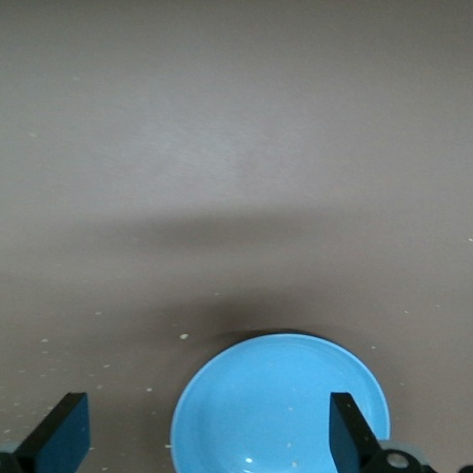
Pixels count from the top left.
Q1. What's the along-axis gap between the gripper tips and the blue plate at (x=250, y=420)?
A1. 8.2 inches.

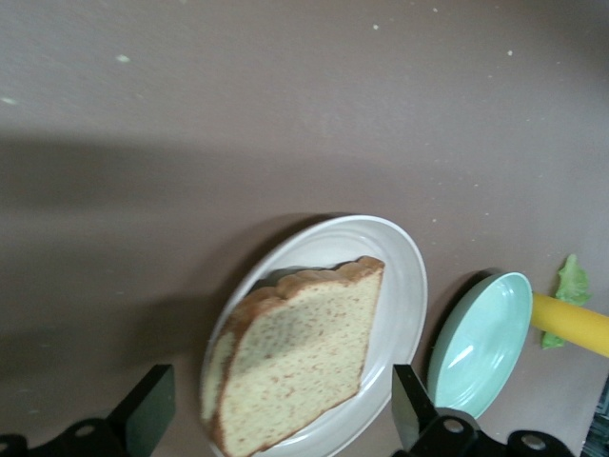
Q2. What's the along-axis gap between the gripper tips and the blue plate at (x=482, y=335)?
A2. 11.3 inches.

